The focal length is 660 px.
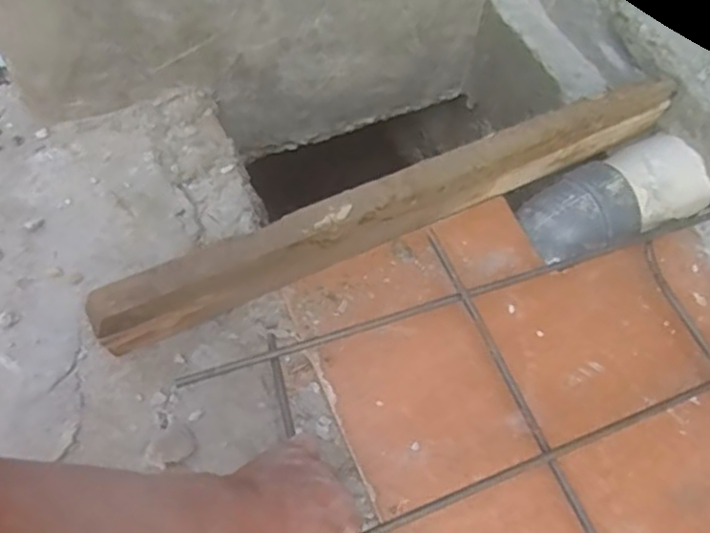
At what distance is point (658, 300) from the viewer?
62.8 cm

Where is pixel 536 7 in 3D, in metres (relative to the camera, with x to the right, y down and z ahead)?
(0.227, -0.323, 0.826)

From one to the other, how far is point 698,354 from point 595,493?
0.541 ft

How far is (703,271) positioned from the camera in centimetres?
65.1

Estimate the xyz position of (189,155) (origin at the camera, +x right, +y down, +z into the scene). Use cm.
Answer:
(-17.8, -12.0, 71.3)

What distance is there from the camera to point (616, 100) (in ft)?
2.12

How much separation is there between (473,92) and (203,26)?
1.383ft

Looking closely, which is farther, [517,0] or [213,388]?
[517,0]

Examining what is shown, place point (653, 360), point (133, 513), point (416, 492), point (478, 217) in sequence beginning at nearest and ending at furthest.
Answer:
1. point (133, 513)
2. point (416, 492)
3. point (653, 360)
4. point (478, 217)

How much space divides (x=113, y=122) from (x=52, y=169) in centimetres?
8.4

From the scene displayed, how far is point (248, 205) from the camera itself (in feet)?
2.29

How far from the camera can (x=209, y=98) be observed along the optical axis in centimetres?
77.2

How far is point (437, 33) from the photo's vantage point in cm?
85.4

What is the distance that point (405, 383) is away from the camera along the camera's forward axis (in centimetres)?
59.3

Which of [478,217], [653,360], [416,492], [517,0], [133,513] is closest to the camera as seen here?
[133,513]

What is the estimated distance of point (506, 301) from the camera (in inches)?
24.46

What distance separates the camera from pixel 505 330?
1.992 ft

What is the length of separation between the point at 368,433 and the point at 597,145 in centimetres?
37.7

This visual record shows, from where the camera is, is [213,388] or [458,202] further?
[458,202]

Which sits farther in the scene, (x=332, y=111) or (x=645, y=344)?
(x=332, y=111)

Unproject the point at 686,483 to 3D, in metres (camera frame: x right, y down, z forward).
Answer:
(0.276, 0.180, 0.551)

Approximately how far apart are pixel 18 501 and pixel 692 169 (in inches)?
25.41

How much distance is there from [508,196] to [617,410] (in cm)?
23.5
